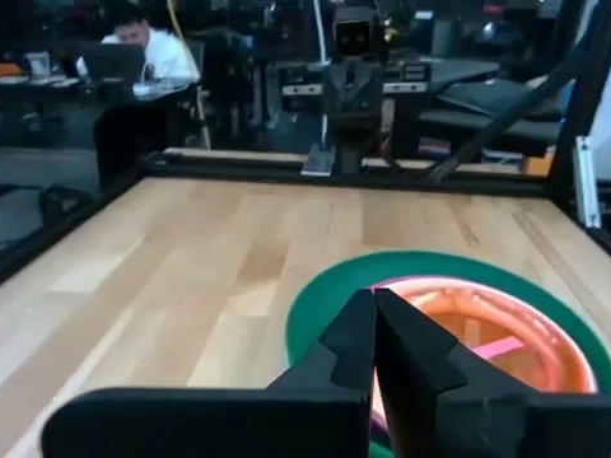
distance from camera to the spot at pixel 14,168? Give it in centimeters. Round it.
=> 300 centimeters
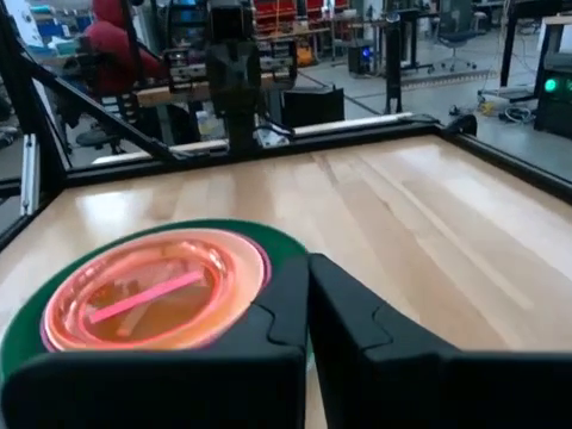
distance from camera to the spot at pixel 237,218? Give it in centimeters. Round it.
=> 52 centimeters
